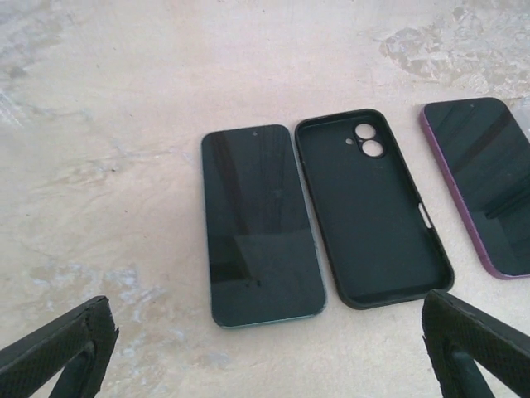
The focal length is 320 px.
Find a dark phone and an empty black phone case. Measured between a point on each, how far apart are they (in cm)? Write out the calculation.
Dark phone: pixel (260, 223), depth ≈ 21.8 cm
Empty black phone case: pixel (373, 208), depth ≈ 22.7 cm
Gap across the image ≈ 8.0 cm
Depth gap = 22.7 - 21.8 = 0.9 cm
Straight-line distance = √(gap across the image² + depth gap²) = √(8.0² + 0.9²) = 8.1 cm
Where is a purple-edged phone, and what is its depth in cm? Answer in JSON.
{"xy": [484, 182], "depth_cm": 23.1}
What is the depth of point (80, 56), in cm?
32.4
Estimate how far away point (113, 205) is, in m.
0.238
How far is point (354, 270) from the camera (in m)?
0.205
